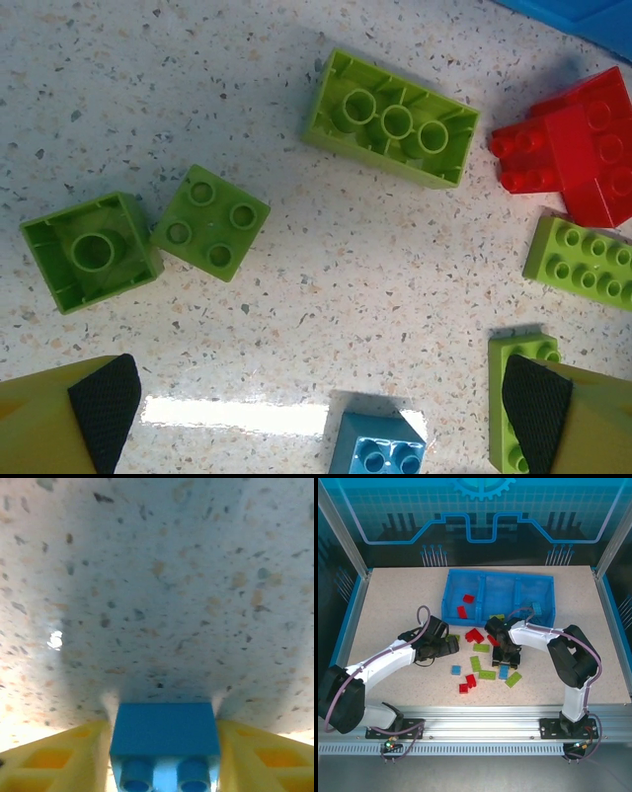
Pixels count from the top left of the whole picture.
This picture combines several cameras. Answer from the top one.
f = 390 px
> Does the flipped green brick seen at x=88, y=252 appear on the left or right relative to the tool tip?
Left, I think.
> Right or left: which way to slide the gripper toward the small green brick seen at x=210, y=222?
Easy: left.
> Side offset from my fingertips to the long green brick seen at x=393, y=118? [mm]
My estimate is 28mm to the right.
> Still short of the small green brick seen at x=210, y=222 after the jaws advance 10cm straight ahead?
No
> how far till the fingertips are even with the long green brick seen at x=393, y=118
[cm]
8.8cm forward.
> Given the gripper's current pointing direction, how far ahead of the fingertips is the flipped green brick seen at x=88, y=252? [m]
About 0.043m.
